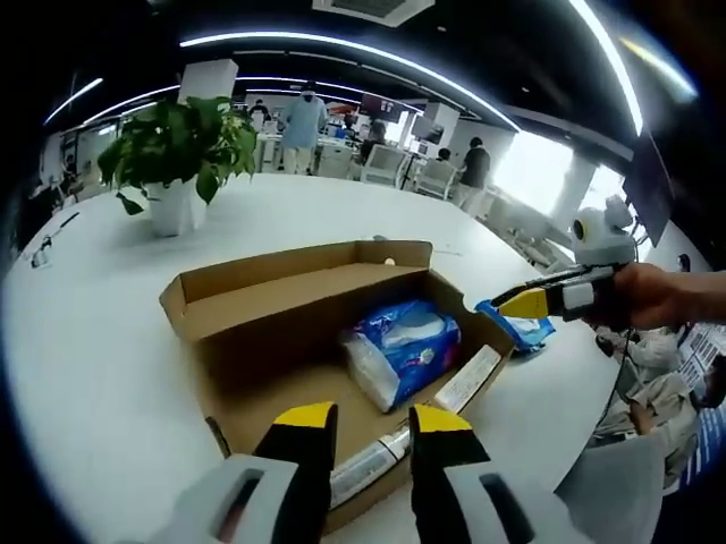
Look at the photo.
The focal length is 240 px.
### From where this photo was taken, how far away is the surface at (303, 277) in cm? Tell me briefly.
The surface at (303, 277) sits about 32.7 cm away.

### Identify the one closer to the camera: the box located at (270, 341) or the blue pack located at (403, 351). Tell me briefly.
Pretty sure it's the box.

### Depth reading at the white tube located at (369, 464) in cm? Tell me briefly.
Close to 15.9 cm.

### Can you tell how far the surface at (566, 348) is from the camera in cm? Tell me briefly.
42.8 cm or so.

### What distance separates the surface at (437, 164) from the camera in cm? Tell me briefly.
Looks like 275.7 cm.

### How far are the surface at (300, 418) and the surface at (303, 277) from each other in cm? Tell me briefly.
approx 26.4 cm

